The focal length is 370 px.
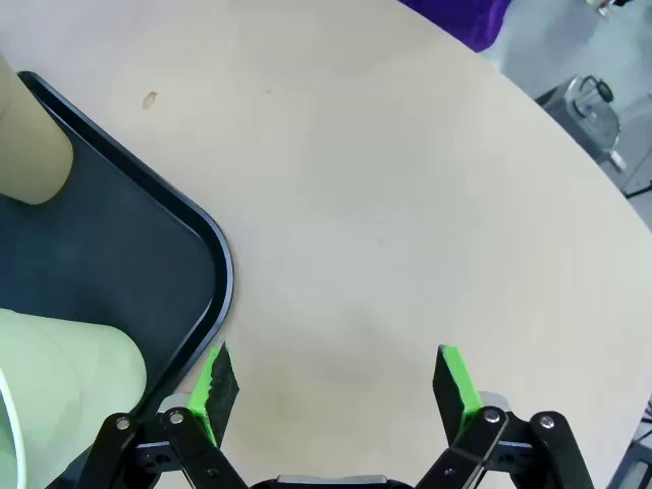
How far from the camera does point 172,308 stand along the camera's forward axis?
0.756 feet

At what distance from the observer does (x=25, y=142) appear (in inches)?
6.67

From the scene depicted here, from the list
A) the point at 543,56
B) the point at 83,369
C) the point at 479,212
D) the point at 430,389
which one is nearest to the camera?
the point at 83,369

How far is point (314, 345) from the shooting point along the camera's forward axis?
0.246 m

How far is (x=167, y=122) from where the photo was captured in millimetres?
255

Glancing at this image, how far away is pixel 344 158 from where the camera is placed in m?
0.269

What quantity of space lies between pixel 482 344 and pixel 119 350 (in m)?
0.253

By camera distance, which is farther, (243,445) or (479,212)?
(479,212)

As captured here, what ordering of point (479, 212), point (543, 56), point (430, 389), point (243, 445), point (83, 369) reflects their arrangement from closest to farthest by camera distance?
point (83, 369), point (243, 445), point (430, 389), point (479, 212), point (543, 56)

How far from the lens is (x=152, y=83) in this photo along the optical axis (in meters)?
0.258

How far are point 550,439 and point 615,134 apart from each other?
131.3 centimetres

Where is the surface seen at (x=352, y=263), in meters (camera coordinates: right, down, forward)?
(0.015, 0.006, 0.258)

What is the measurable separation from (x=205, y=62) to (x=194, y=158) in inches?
3.52

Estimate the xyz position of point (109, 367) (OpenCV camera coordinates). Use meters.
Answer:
(-0.119, 0.060, 0.167)

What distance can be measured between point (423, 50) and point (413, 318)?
0.238 metres

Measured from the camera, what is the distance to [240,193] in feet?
0.834

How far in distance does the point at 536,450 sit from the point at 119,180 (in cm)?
28.6

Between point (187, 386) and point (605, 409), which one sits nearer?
point (187, 386)

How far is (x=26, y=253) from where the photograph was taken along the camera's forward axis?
0.220 meters

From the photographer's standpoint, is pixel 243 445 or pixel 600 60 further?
pixel 600 60

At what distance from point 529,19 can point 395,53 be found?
178.0cm

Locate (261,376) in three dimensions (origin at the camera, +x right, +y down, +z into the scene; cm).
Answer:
(-4.7, 8.2, 23.8)

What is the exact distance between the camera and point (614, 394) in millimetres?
275
